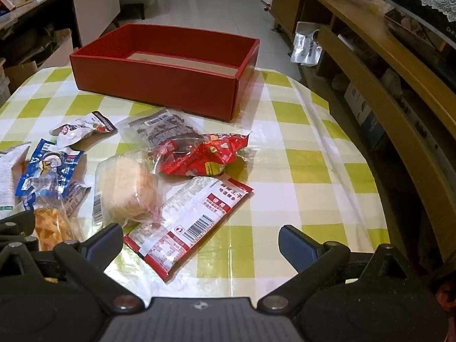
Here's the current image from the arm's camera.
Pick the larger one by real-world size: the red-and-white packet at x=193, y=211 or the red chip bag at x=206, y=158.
The red-and-white packet.

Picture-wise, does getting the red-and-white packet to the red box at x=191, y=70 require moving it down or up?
Up.

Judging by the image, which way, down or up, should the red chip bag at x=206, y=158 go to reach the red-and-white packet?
Down.

